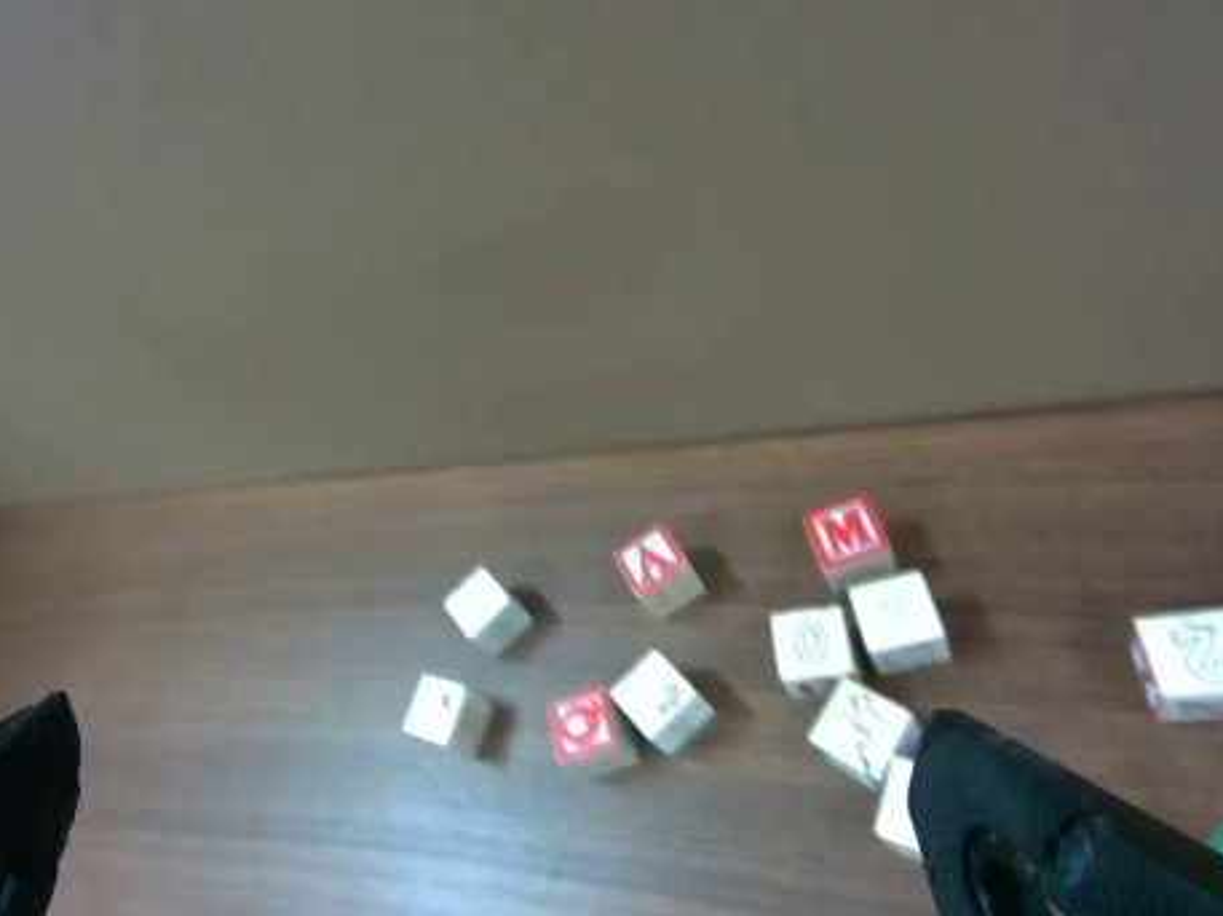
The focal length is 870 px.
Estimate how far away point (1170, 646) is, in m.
0.31
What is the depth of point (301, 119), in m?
0.35
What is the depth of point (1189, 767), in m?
0.31
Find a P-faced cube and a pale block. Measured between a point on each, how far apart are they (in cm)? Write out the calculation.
P-faced cube: pixel (809, 630), depth: about 37.6 cm
Pale block: pixel (1194, 660), depth: about 30.4 cm
Gap across the image: about 11.2 cm
Depth gap = 37.6 - 30.4 = 7.2 cm
Straight-line distance = sqrt(gap across the image^2 + depth gap^2) = sqrt(11.2^2 + 7.2^2) = 13.3 cm
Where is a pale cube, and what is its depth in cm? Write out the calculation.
Position in the image: (897, 622)
Opposite edges: (886, 576), (911, 666)
Apparent size = sqrt((911 - 886)^2 + (666 - 576)^2) = 93 px
True size: about 3.8 cm
Distance = focal length * true size / apparent size = 870 * 3.8 / 93 = 35.5 cm
